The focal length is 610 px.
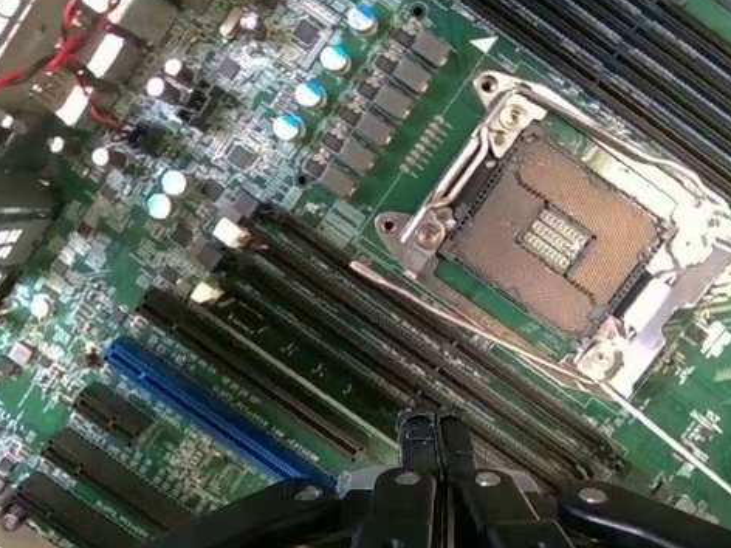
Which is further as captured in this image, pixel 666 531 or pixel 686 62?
pixel 686 62

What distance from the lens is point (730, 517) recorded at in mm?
203

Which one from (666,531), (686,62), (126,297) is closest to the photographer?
(666,531)

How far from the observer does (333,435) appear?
203 millimetres

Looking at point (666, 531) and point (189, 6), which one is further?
point (189, 6)

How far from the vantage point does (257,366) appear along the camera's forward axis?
0.204 metres

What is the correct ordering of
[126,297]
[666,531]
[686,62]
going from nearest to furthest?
[666,531] < [686,62] < [126,297]

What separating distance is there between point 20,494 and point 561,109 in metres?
0.223

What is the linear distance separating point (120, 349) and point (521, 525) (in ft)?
0.509

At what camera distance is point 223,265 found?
193 millimetres

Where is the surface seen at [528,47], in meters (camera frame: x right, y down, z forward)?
(0.052, -0.072, 0.189)

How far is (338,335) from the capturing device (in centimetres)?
20.3

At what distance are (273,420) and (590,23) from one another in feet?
0.551

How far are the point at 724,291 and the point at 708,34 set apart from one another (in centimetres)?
8.3

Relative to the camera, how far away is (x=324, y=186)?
203mm

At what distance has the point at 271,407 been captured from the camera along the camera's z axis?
213 mm

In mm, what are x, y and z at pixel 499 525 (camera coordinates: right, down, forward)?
(20, 38, 91)

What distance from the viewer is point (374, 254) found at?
0.668 ft

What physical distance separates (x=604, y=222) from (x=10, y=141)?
0.187 meters

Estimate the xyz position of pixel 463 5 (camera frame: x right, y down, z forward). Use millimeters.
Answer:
(32, -86, 192)

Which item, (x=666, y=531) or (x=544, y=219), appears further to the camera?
(x=544, y=219)

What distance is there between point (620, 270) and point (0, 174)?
201mm

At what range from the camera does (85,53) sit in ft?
0.619
